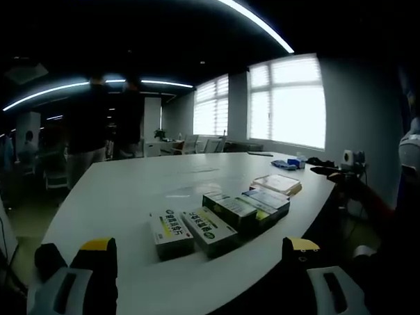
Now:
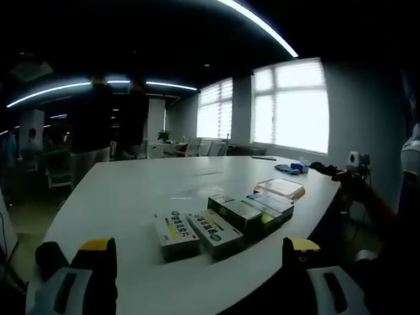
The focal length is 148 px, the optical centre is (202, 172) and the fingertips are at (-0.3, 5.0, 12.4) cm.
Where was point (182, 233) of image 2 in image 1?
[176, 231]
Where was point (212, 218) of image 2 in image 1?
[206, 216]
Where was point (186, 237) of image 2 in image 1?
[180, 235]
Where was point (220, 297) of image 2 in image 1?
[214, 295]
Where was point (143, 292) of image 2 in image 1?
[139, 290]
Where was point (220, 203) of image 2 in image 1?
[215, 200]
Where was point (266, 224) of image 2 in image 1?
[262, 221]
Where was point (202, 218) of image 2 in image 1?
[196, 216]
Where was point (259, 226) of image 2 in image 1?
[254, 223]
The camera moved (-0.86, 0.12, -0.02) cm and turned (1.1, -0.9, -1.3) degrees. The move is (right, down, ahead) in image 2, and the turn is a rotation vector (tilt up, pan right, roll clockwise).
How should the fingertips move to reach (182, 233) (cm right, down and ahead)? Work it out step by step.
In image 1: (176, 231)
Lens distortion: small
Corrected for the turn = (176, 231) rotated by (-1.1, 0.9, 1.3) degrees = (177, 234)
Disparity in x = 177 - 182 = -5 px, too small to triangulate
Estimated depth: about 24.1 cm
Right of the camera: about -3.5 cm
Down from the camera: about 10.7 cm
Offset = (right, down, depth) - fingertips = (-3.5, 10.7, 24.1) - (-0.3, 5.0, 12.4) = (-3.2, 5.7, 11.7) cm
Is that point where the fingertips would close? no
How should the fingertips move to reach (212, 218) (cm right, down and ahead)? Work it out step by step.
In image 1: (206, 216)
Lens distortion: small
Corrected for the turn = (206, 216) rotated by (-1.1, 0.9, 1.3) degrees = (207, 219)
Disparity in x = 207 - 212 = -5 px, too small to triangulate
Estimated depth: about 29.1 cm
Right of the camera: about 2.1 cm
Down from the camera: about 9.5 cm
Offset = (right, down, depth) - fingertips = (2.1, 9.5, 29.1) - (-0.3, 5.0, 12.4) = (2.4, 4.5, 16.7) cm
Is that point where the fingertips would close? no
